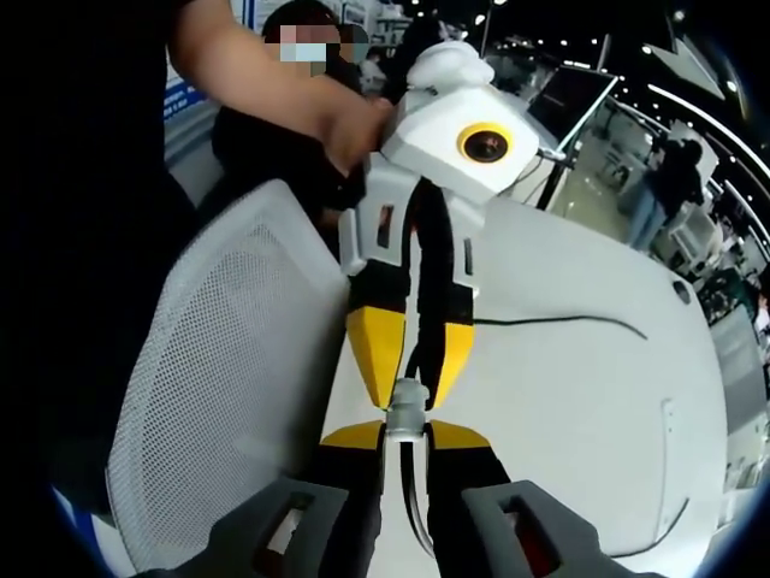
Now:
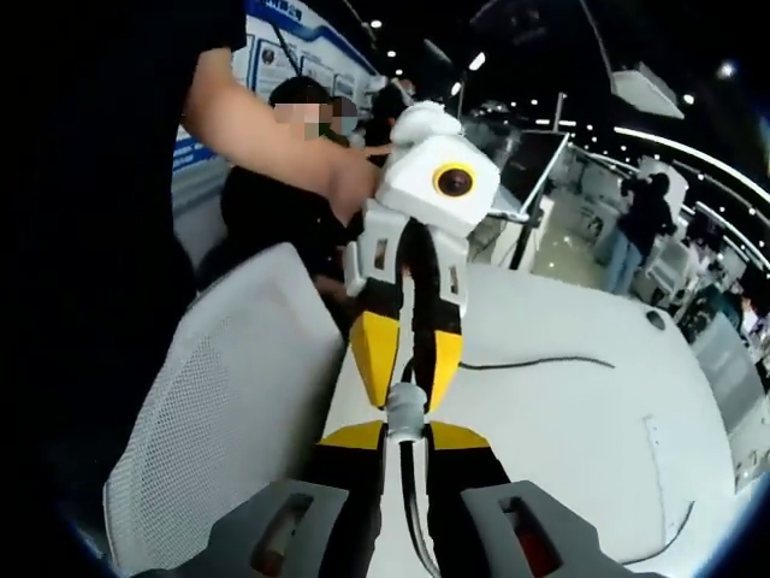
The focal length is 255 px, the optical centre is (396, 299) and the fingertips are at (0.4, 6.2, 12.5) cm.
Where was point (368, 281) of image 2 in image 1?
[369, 263]
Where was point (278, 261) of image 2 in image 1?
[269, 203]
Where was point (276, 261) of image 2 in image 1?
[266, 204]
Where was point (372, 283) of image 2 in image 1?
[374, 265]
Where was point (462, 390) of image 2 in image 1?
[483, 350]
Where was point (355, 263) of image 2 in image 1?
[353, 238]
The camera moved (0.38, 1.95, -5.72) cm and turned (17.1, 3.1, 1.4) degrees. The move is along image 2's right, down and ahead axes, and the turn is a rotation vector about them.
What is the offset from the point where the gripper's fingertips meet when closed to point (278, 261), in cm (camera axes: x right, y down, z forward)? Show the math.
In image 1: (269, 203)
Lens distortion: too large to triangulate
Depth by eye ≈ 29.6 cm
Right of the camera ≈ -14.9 cm
Down from the camera ≈ -4.8 cm
From the fingertips = (right, down, depth) - fingertips = (-14.9, -4.8, 29.6) - (0.4, 6.2, 12.5) = (-15.3, -11.0, 17.1) cm
If I closed now, would that point be between the fingertips? no
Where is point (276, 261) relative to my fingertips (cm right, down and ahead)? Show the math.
In image 1: (266, 204)
Lens distortion: too large to triangulate
Depth by eye ≈ 29.2 cm
Right of the camera ≈ -15.1 cm
Down from the camera ≈ -4.7 cm
From the fingertips = (right, down, depth) - fingertips = (-15.1, -4.7, 29.2) - (0.4, 6.2, 12.5) = (-15.5, -10.9, 16.7) cm
If I closed now, would that point be between the fingertips? no
